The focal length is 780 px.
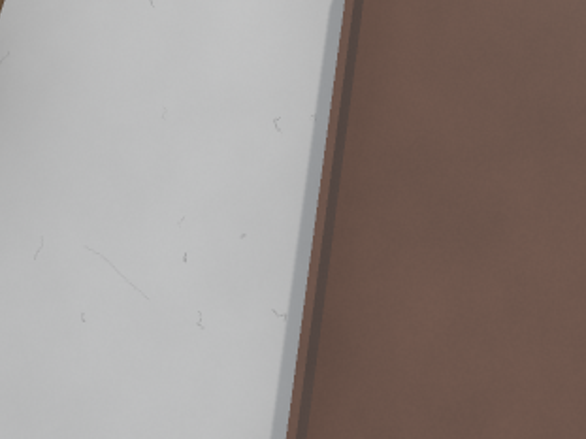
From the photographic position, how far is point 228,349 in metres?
0.20

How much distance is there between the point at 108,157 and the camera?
21.8cm

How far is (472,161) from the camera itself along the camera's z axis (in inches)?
7.49

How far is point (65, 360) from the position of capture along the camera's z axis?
0.693 feet

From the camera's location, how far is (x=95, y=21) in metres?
0.23

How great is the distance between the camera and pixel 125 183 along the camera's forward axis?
8.48 inches
